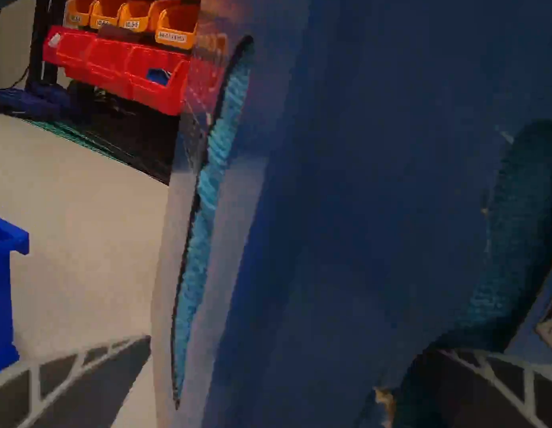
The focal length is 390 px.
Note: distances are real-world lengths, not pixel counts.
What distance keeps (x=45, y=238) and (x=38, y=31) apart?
620 millimetres

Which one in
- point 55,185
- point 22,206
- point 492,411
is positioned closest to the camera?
point 492,411

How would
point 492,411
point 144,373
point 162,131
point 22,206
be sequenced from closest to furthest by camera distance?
point 492,411
point 144,373
point 22,206
point 162,131

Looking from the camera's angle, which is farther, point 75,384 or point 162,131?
point 162,131

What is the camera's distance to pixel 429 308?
81 mm

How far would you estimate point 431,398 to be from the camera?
0.096 metres

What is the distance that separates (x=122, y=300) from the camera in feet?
0.888

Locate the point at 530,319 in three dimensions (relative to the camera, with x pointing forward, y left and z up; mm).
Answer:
(94, -67, -27)

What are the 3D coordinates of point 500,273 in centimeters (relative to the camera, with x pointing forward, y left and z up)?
(8.5, -5.2, -1.3)

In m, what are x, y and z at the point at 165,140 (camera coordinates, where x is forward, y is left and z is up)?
(0.616, 0.176, 0.118)

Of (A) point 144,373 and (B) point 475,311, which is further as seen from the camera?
(A) point 144,373

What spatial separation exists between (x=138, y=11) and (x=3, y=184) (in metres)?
0.443

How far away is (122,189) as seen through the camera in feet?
1.515

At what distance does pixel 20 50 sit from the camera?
139.0cm

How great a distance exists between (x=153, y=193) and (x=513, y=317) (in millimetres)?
437

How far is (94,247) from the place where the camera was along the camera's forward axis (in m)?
0.327

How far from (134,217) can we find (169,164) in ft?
0.569

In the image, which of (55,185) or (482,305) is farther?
(55,185)

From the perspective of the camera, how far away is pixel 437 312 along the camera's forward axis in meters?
0.083

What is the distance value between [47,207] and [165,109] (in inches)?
8.28

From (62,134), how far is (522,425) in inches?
27.17

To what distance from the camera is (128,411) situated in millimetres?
186

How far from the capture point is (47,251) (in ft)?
0.990
